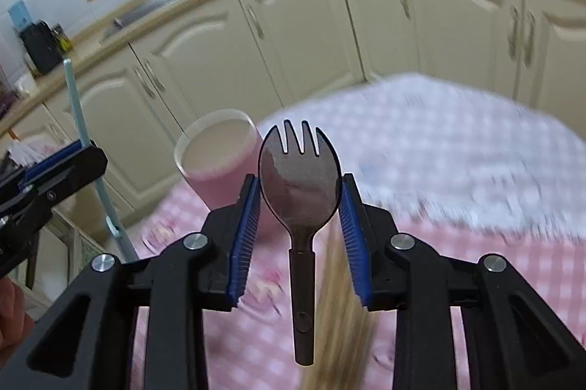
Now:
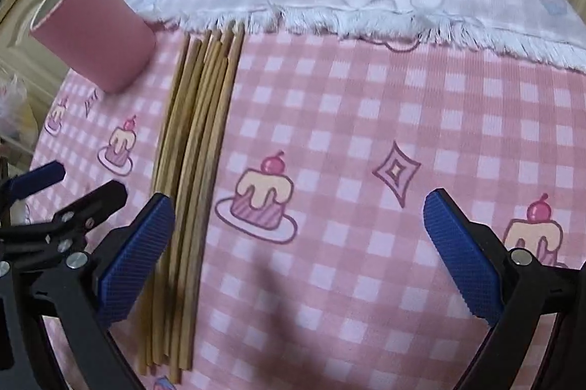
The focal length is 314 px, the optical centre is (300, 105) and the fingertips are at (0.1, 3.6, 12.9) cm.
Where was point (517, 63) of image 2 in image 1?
[583, 245]
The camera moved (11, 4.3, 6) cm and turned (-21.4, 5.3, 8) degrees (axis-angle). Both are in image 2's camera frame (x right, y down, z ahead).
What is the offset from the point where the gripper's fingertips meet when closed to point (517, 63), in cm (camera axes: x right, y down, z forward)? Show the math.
Match in image 1: (583, 245)
Lens distortion: too large to triangulate
Depth by eye ≈ 15.8 cm
Right of the camera ≈ 13.4 cm
Down from the camera ≈ -2.6 cm
Offset = (right, down, depth) - fingertips = (13.4, -2.6, 15.8) - (0.1, 3.6, 12.9) = (13.3, -6.2, 2.9) cm
If I closed now, would that point be between the fingertips? no
